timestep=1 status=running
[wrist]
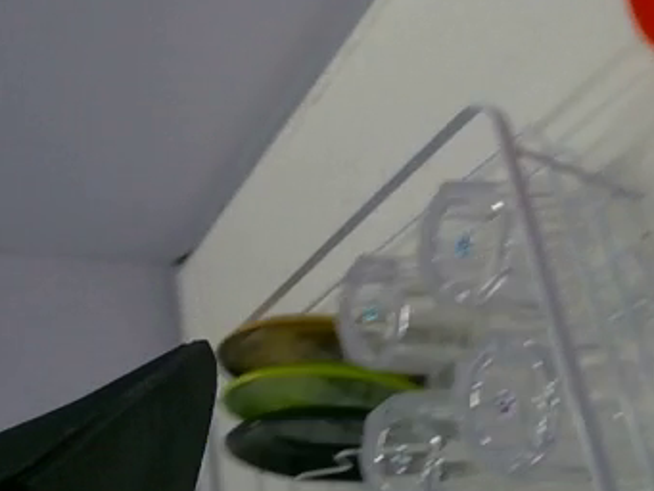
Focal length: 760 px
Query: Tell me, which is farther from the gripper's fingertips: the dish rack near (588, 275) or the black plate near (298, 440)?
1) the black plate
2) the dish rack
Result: 1) the black plate
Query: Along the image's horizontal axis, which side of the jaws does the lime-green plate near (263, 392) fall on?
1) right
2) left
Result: 2) left
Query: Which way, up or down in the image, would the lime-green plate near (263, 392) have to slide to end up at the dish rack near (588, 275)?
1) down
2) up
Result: 2) up
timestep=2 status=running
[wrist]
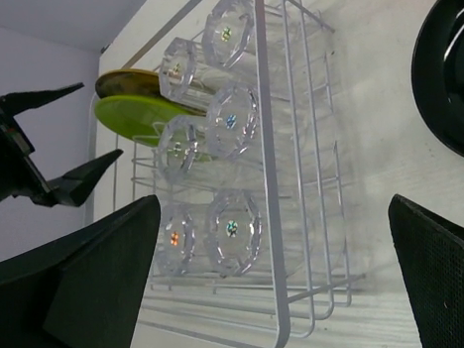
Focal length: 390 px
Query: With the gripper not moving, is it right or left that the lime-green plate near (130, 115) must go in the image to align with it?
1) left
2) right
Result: 2) right
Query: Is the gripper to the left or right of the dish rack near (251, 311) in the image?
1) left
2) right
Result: 2) right
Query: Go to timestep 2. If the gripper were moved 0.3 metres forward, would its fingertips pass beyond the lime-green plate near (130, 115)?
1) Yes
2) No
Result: 1) Yes
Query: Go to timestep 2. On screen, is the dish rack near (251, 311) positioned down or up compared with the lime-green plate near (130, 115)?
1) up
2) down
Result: 2) down
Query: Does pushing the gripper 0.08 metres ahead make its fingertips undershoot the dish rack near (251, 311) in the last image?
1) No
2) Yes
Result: 1) No
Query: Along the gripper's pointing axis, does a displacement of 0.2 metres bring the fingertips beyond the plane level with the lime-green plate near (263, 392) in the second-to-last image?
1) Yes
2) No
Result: 1) Yes
